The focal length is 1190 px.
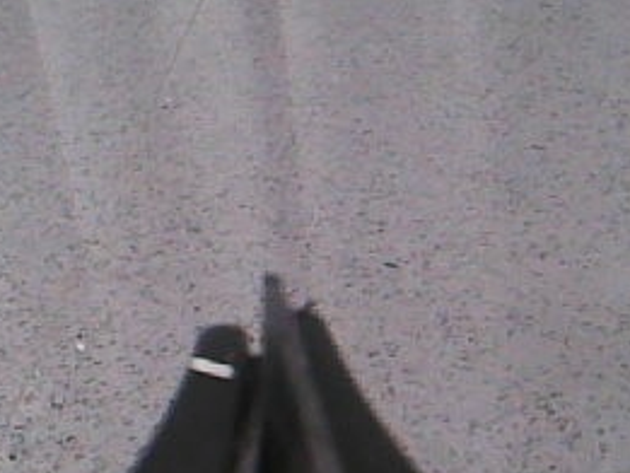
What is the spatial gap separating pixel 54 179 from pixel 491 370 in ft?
0.774

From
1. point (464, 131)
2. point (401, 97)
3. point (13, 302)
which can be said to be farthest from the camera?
point (401, 97)

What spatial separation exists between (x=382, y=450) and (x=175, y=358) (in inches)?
13.14

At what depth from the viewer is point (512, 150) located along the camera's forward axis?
521mm

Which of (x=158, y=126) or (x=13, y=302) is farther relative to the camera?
(x=158, y=126)

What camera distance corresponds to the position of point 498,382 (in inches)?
15.46

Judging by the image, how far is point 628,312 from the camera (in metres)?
0.418

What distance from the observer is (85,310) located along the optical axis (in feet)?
1.472

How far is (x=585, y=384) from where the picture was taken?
0.388 metres

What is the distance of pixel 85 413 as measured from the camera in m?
0.399

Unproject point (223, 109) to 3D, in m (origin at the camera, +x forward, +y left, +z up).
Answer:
(0.587, 0.045, 0.063)

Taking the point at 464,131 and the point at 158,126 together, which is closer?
the point at 464,131

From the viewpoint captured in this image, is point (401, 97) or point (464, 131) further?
point (401, 97)

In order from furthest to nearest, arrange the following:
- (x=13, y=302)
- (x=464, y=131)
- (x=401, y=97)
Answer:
(x=401, y=97), (x=464, y=131), (x=13, y=302)

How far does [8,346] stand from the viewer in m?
0.434

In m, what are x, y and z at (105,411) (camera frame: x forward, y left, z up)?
(0.399, 0.069, -0.057)

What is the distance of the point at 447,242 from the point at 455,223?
0.047 ft

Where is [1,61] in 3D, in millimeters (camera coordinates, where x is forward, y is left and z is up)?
(670, 181, 100)

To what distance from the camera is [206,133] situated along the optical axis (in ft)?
1.853

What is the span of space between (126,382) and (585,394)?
15.0 cm

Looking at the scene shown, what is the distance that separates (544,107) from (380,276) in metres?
0.152

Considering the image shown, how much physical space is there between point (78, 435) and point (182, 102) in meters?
0.245

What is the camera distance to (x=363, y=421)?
0.312ft
